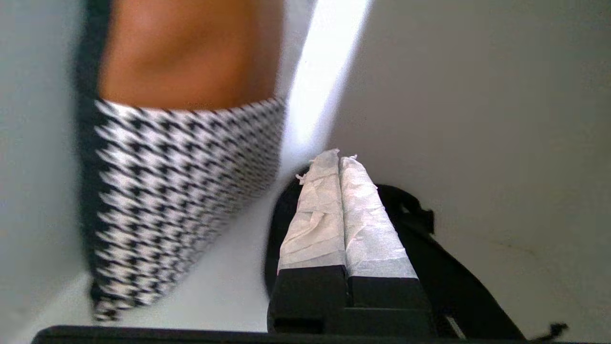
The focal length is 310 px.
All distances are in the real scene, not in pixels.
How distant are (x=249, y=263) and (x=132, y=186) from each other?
208 millimetres

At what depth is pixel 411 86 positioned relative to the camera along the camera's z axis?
0.573 metres

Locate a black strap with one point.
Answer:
[420, 239]

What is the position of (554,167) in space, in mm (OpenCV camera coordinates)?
(498, -16, 620)

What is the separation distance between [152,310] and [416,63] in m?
0.549

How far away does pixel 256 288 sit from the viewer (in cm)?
39.5

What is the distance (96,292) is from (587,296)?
79.6cm

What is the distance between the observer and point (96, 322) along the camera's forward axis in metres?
0.311

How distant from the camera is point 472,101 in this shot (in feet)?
1.899

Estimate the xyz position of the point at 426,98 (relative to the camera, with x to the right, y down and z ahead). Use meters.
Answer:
(0.223, -0.145, 0.582)

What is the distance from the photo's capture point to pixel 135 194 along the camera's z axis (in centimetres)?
27.9

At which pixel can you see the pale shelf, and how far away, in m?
[228, 286], 0.384 m

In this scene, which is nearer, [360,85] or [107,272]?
[107,272]

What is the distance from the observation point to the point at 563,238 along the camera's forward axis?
26.15 inches

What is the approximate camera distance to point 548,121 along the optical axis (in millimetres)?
586

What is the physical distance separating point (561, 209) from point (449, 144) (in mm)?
288

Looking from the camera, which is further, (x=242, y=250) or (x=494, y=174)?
(x=494, y=174)

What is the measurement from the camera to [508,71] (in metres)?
0.553

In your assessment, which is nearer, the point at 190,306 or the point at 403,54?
the point at 190,306
